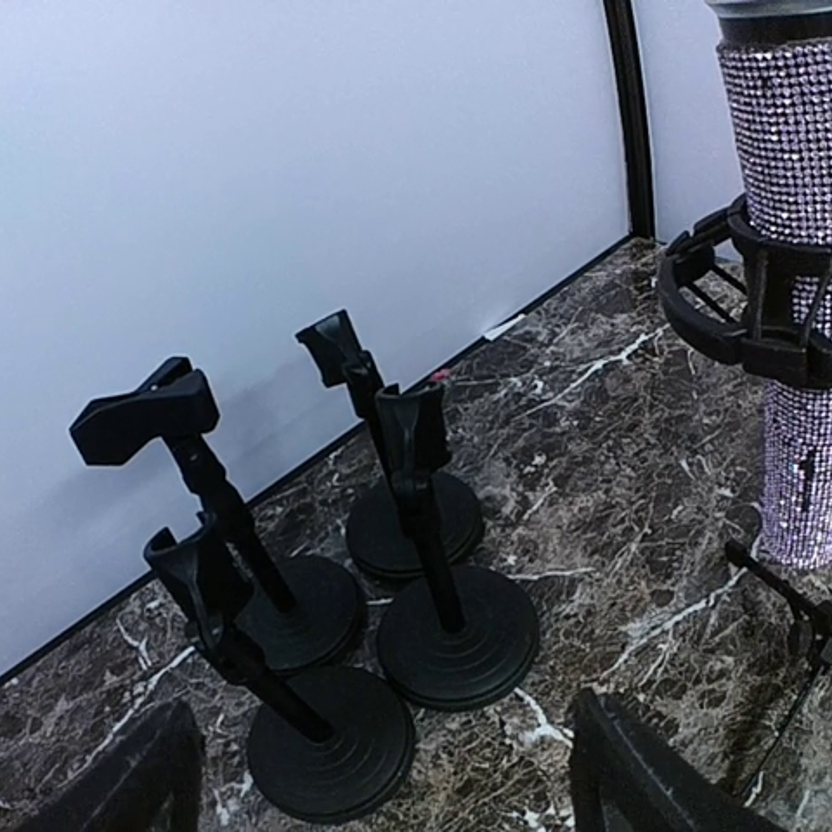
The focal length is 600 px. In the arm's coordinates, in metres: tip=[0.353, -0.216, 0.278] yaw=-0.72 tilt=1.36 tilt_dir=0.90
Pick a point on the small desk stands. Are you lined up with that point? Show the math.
Small desk stands: at (430, 520)
Where the gripper would land if lowered straight down: below the picture
Gap right in the picture ≈ -0.007 m
Gap up in the picture ≈ 0.176 m
Picture right, in the arm's axes = (cos(yaw), sin(yaw)) = (cos(-0.72), sin(-0.72)) = (0.752, -0.659)
Picture up, in the arm's axes = (-sin(yaw), cos(yaw)) = (0.659, 0.752)
Move = gap right * picture right + gap up * picture up = -0.007 * (0.752, -0.659) + 0.176 * (0.659, 0.752) = (0.111, 0.137) m
Target = tip + move = (0.353, -0.216) + (0.111, 0.137) = (0.464, -0.079) m
Length of the move = sqrt(0.111^2 + 0.137^2) = 0.176 m
Lined up (within 0.02 m)? 0.176 >= 0.02, so no
